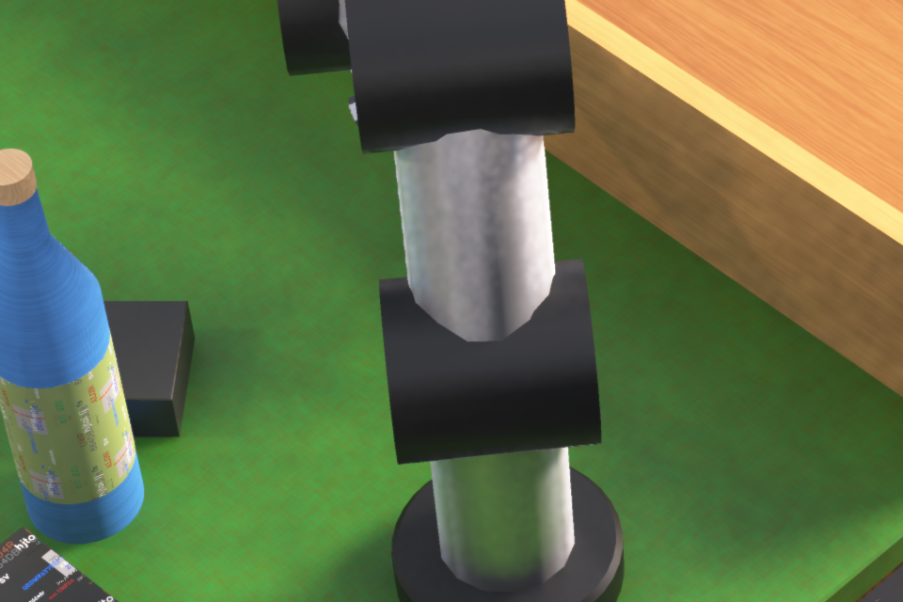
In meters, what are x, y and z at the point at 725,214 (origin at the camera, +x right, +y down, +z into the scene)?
(0.181, -0.057, 2.174)

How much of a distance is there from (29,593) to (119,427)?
0.123 m

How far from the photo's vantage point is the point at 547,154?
2.307 metres

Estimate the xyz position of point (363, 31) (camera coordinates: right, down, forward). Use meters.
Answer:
(-0.047, -0.145, 1.772)

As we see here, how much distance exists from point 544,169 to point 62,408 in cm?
35.4

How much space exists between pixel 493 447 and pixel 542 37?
255 mm

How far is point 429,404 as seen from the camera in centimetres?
186.0

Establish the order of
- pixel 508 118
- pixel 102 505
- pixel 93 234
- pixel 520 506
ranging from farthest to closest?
pixel 93 234, pixel 102 505, pixel 520 506, pixel 508 118

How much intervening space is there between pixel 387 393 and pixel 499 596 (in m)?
0.216

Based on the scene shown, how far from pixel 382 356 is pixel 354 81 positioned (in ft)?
1.453

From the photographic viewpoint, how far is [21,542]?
2.023 meters

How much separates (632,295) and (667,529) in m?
0.202

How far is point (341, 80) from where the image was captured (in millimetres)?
2374

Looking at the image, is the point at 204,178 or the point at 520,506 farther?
the point at 204,178

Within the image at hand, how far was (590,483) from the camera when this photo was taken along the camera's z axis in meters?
2.056

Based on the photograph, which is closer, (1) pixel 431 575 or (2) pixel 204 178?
(1) pixel 431 575

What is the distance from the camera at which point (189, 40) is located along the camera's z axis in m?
2.414

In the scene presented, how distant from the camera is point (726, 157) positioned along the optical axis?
2.134 m

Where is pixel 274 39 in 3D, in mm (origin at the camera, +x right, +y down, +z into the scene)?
(-130, -191, 2408)

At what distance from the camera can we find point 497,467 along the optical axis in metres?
1.916

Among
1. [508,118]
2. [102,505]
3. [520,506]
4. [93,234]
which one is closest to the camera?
[508,118]

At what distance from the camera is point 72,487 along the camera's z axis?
2057 millimetres
